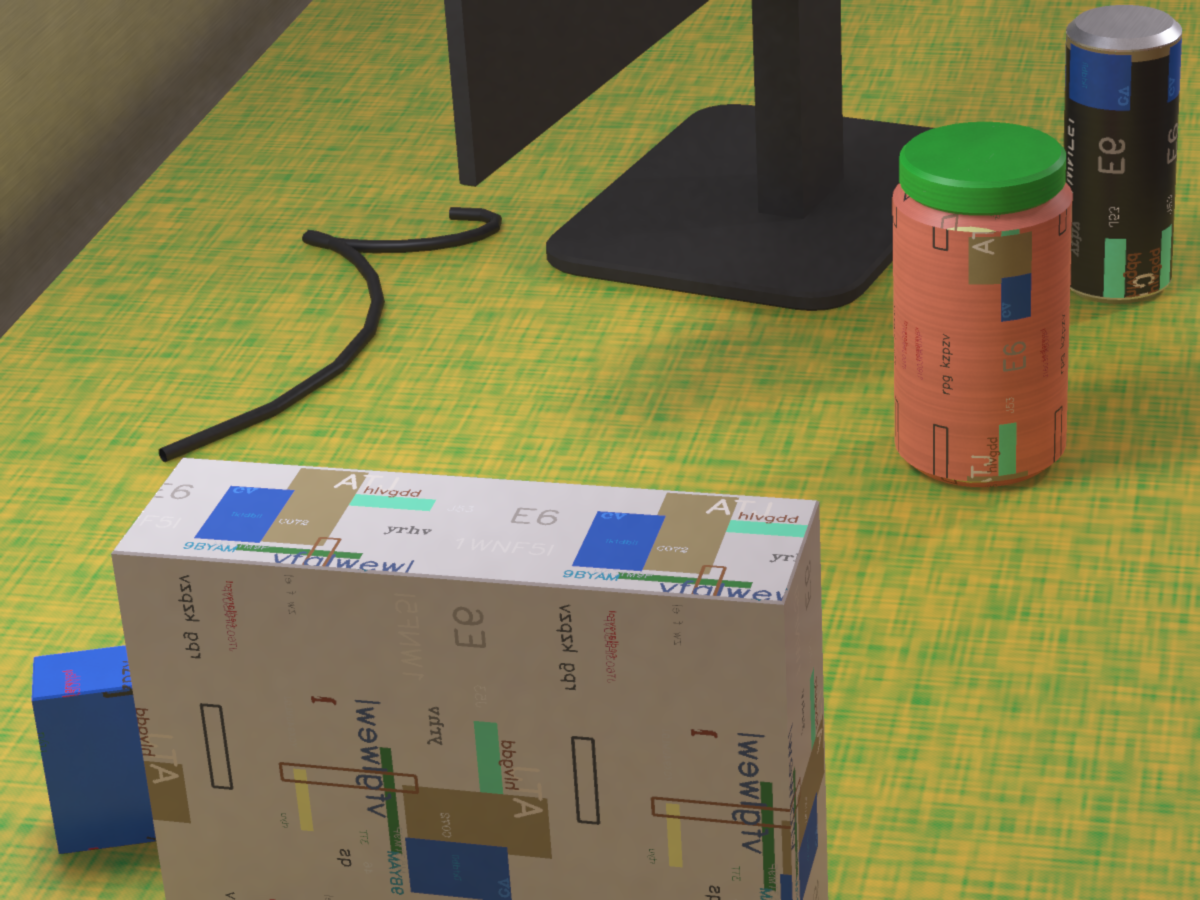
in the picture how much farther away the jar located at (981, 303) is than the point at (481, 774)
Roughly 0.9 ft.
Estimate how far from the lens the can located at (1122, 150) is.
Roughly 4.4 ft.
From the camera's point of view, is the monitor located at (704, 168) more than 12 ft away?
No.
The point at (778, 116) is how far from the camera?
Roughly 4.7 ft.
